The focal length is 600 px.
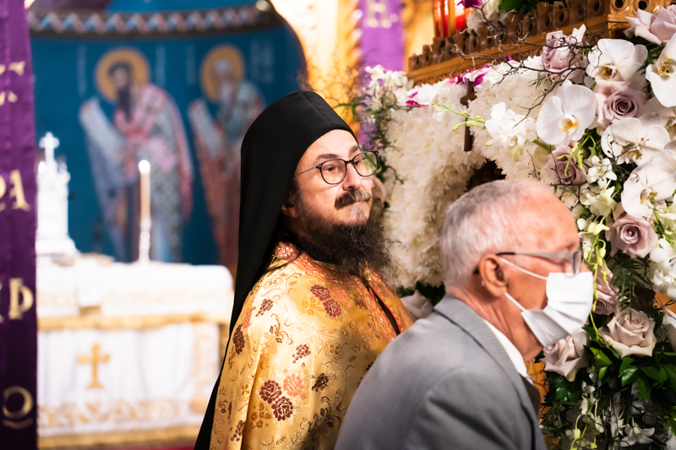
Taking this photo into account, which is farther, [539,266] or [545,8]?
[545,8]

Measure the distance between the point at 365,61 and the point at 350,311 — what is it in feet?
9.64

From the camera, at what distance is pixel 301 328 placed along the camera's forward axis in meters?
1.70

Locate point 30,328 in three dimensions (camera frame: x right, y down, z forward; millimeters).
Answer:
(-1747, 591, 3400)

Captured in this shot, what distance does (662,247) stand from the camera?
1.41 m

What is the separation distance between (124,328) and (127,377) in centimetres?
41

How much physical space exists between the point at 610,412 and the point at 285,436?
0.85 meters

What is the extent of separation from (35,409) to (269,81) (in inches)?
129

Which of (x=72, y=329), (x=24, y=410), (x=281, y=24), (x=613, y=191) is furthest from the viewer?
(x=281, y=24)

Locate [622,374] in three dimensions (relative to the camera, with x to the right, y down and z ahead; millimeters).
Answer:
(698, 367, 1467)

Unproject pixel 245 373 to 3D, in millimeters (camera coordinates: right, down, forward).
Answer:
(-252, 405, 1628)

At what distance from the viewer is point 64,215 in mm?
5297

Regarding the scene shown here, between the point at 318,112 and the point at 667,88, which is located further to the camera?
the point at 318,112

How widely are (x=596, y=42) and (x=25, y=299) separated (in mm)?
3203

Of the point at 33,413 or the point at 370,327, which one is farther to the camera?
the point at 33,413

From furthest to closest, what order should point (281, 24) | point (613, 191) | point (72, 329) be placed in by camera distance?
1. point (281, 24)
2. point (72, 329)
3. point (613, 191)

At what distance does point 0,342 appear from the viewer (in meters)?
3.34

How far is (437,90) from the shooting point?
216 centimetres

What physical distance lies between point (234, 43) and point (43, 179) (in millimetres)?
2048

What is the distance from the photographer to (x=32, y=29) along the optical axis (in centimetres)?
521

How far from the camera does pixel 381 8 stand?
4.41 metres

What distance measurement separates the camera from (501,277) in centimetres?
122

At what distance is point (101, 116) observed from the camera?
548 centimetres
